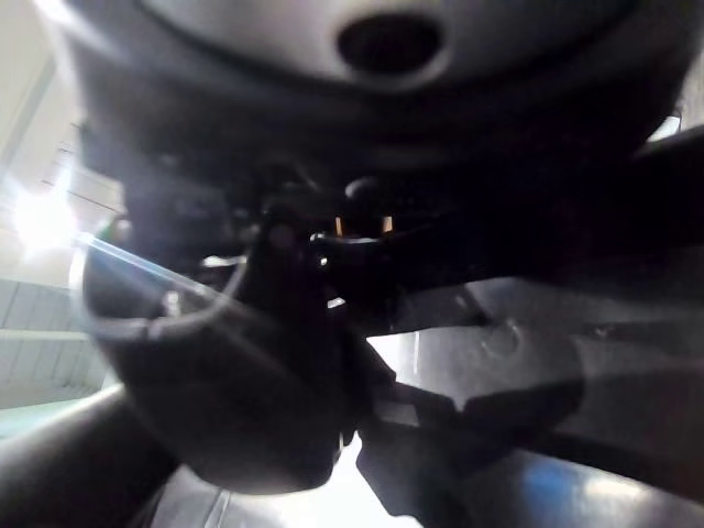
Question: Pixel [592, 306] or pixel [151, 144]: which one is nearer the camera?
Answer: pixel [151, 144]

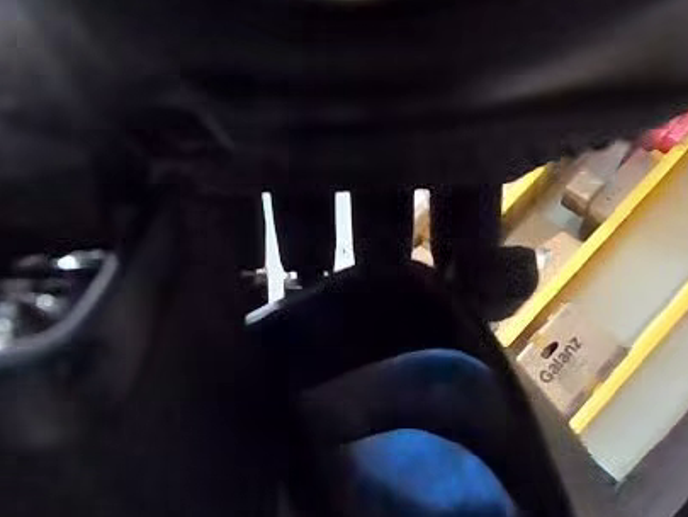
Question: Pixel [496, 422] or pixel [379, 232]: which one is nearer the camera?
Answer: pixel [496, 422]

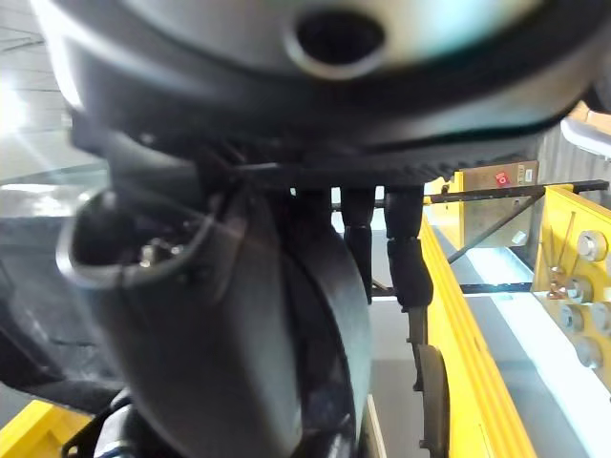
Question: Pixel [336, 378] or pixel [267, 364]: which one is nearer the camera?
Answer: pixel [267, 364]

